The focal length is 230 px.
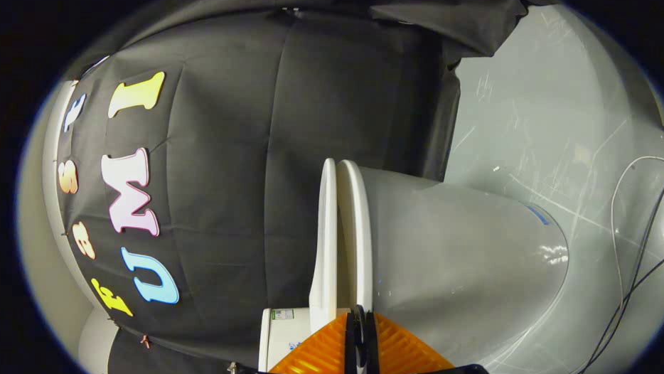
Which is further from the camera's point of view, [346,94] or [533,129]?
[346,94]

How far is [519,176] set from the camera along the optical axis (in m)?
0.411

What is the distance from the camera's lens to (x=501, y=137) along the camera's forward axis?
484 millimetres

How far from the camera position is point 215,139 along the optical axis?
2.161ft

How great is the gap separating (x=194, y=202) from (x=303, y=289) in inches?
21.88

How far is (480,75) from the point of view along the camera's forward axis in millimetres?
582

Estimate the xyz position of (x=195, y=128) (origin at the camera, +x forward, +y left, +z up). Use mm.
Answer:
(640, 440, 232)

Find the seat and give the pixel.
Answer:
[355, 232]

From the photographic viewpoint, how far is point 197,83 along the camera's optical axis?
59.8 centimetres

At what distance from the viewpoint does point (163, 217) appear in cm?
69.8

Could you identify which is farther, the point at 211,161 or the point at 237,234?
the point at 237,234

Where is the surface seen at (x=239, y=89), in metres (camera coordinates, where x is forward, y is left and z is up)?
(0.627, 0.290, 0.353)

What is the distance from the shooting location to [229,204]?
715 mm

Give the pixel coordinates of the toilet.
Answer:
(467, 261)

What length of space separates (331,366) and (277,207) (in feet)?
2.251

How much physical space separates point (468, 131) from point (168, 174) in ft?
3.277

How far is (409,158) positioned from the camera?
2.421ft

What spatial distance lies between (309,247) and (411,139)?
54.7 cm

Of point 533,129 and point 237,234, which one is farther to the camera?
point 237,234
